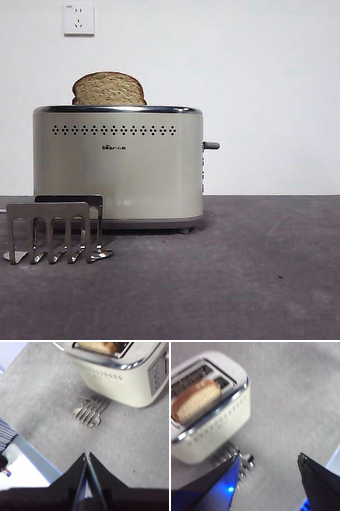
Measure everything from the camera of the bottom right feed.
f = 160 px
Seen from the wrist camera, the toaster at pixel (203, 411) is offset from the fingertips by 135 millimetres left.
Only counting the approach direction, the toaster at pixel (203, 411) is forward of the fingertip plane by 206 millimetres.
